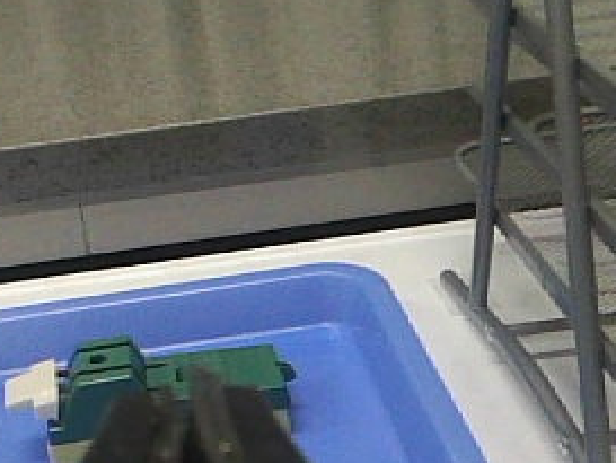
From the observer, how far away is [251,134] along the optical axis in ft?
2.353

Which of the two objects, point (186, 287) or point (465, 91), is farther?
point (465, 91)

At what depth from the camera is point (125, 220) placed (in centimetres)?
73.3

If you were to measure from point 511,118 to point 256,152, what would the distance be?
0.216 metres

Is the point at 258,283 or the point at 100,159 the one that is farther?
the point at 100,159

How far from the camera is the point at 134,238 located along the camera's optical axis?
2.430 feet

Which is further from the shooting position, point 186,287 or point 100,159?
point 100,159

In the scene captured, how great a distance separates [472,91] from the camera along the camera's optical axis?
71.8 cm

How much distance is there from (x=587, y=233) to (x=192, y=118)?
12.78 inches

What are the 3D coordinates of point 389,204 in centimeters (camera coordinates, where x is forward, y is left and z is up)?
(75.9, -5.4, 1.8)

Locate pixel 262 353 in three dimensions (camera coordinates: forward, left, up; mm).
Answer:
(572, 23, -63)

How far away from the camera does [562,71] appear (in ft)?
1.454

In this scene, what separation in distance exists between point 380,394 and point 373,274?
86mm

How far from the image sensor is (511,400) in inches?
22.77

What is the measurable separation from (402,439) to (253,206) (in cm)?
24.9

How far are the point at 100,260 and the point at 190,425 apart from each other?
0.649 m

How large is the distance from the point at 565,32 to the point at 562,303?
0.130m

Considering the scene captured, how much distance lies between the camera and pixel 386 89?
73.6 cm

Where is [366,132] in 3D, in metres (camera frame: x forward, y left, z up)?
(0.729, -0.038, 0.065)

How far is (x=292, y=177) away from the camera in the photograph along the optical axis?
73.8 centimetres

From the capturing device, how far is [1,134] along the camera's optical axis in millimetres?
717
